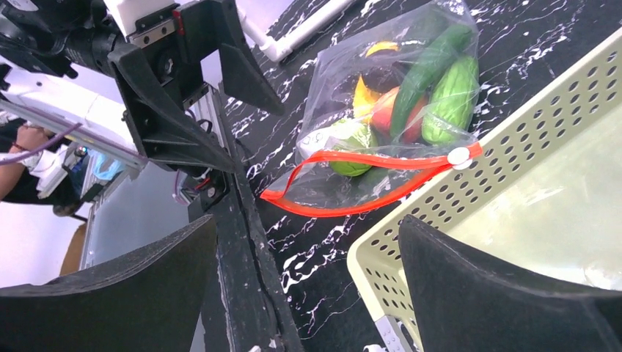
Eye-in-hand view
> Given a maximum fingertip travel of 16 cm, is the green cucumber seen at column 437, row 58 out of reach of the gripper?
Yep.
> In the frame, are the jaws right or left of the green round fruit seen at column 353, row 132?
Left.
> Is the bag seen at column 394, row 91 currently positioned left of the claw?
Nope.
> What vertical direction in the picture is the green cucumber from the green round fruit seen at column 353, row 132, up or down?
Up.
